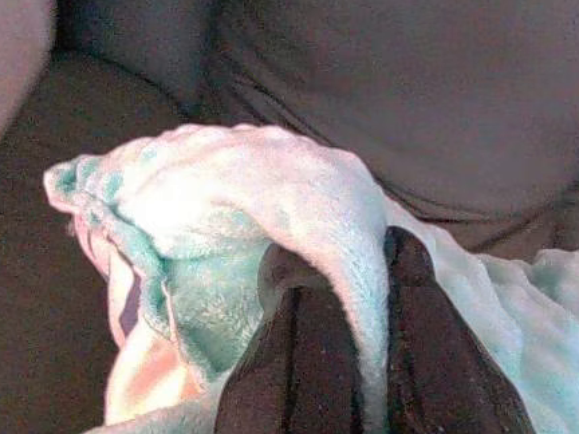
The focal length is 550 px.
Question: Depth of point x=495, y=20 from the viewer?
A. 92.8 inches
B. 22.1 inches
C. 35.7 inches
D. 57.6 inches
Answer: B. 22.1 inches

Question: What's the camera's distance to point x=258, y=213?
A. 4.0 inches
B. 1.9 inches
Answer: A. 4.0 inches

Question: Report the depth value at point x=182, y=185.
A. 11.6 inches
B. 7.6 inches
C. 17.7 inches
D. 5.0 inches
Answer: D. 5.0 inches

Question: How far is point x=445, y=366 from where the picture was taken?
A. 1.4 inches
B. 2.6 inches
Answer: B. 2.6 inches

